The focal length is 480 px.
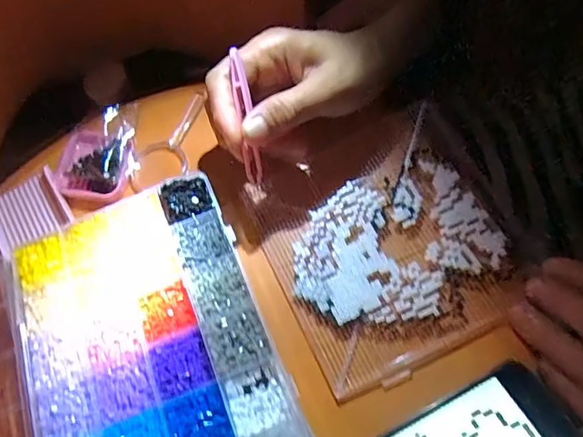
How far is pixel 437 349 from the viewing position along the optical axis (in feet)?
0.865

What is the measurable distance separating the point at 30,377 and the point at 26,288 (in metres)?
0.054

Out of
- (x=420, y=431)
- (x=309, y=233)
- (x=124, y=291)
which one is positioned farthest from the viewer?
(x=309, y=233)

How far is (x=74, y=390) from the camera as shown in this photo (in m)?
0.245

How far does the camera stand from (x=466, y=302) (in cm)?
26.9

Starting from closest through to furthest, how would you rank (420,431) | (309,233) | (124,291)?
(420,431) < (124,291) < (309,233)

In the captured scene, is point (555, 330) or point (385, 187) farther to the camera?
point (385, 187)

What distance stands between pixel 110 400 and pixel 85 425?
16 mm

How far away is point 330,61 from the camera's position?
0.924 ft

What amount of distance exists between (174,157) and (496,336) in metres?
0.231

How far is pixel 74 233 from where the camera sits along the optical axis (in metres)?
0.285

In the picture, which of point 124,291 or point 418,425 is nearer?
point 418,425

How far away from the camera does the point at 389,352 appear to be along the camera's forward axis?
26.4cm

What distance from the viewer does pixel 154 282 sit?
0.270 meters

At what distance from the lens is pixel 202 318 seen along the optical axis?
257mm

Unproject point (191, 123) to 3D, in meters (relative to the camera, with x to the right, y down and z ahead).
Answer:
(-0.073, -0.069, 0.342)

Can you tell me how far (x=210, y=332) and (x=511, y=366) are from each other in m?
0.155

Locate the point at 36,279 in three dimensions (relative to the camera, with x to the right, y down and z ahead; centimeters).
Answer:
(-15.4, 3.7, 27.6)

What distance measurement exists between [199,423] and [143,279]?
86 mm

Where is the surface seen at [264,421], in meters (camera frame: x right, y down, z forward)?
(-0.014, 0.100, 0.235)

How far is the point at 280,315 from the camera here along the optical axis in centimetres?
28.2

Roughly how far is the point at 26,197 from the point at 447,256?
283 mm
